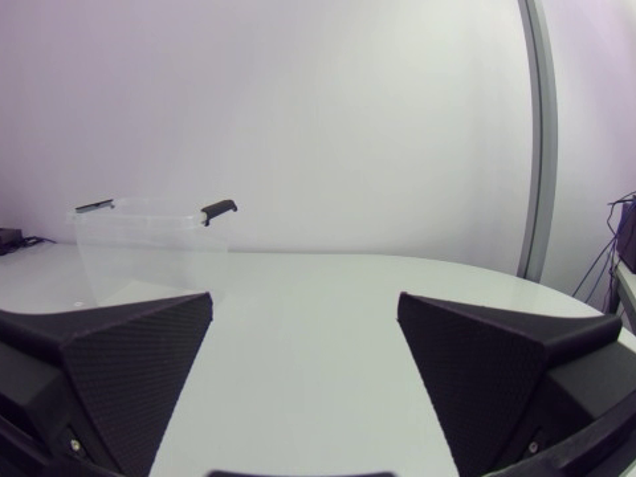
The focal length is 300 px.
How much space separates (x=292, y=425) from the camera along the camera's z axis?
0.260 metres

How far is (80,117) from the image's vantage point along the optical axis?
0.680 meters

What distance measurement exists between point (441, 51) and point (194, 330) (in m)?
0.903

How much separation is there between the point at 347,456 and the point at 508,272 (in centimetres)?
88.9

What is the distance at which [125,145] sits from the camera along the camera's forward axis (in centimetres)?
72.2

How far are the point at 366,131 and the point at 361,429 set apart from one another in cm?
68.3

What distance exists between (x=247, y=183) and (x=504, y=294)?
2.216ft

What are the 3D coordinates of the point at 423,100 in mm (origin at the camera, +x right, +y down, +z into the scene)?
(289, -372, 722)

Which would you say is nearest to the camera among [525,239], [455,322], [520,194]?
[455,322]

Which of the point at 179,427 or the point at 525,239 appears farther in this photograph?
the point at 525,239

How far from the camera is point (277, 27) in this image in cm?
64.8

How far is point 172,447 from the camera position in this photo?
0.210m

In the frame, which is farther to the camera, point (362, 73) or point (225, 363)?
point (362, 73)

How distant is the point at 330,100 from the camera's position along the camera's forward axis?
2.357 ft

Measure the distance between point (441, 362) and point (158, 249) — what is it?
0.399 metres

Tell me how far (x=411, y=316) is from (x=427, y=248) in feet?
2.611

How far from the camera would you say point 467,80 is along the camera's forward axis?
705 mm

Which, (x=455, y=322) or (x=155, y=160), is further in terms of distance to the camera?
(x=155, y=160)

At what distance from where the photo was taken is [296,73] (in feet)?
2.273

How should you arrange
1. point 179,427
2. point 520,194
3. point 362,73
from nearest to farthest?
point 179,427, point 362,73, point 520,194

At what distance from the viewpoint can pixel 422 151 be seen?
0.762 metres

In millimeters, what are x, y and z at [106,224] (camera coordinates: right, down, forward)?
(-310, -17, 364)

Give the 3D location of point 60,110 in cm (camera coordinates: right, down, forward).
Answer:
(-86.6, -41.8, 66.4)
